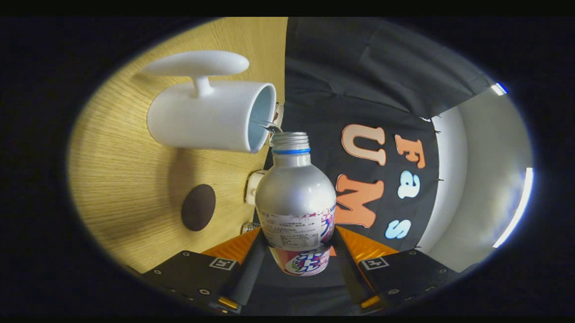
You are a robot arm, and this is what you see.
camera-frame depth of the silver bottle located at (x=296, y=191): 99 mm
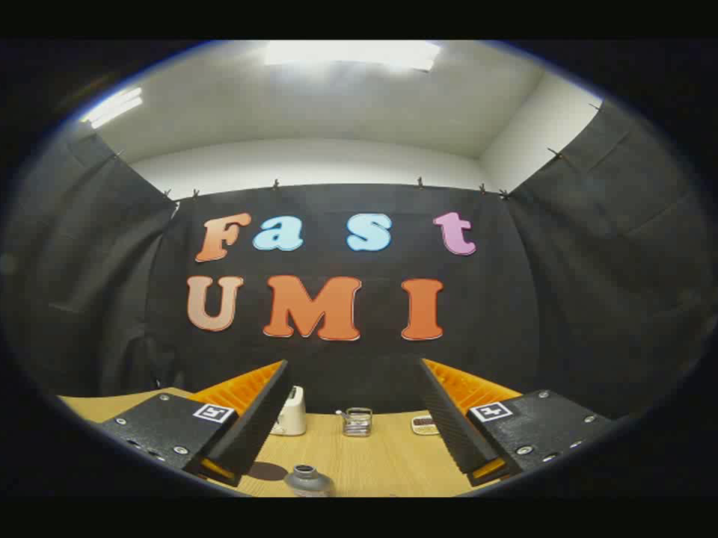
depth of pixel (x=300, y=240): 1056 mm
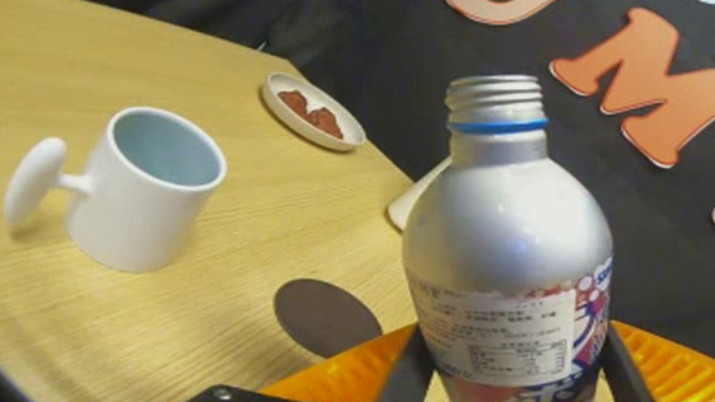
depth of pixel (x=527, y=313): 96 mm
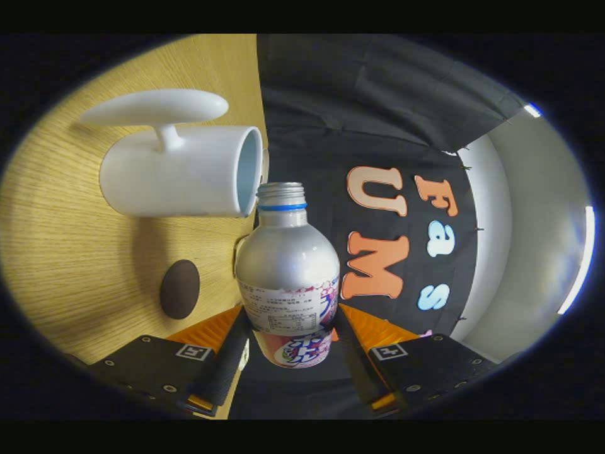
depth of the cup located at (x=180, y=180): 86 mm
